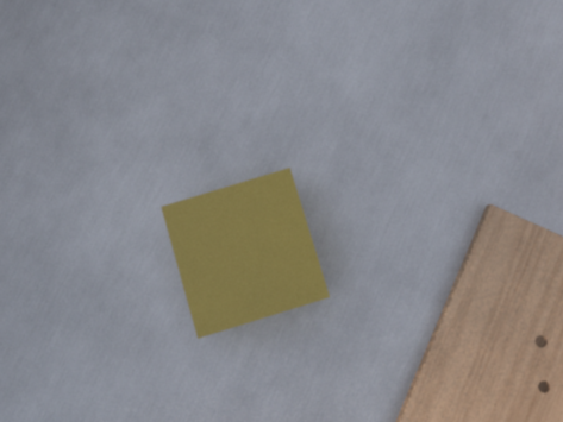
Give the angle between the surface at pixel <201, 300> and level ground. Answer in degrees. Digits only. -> 0
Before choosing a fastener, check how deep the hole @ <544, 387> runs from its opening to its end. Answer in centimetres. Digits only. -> 0.5
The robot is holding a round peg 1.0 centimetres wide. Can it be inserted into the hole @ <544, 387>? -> no
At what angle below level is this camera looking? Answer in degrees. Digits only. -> 85
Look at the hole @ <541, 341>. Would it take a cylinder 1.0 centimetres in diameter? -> no
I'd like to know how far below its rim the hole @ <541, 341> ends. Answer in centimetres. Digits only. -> 0.4
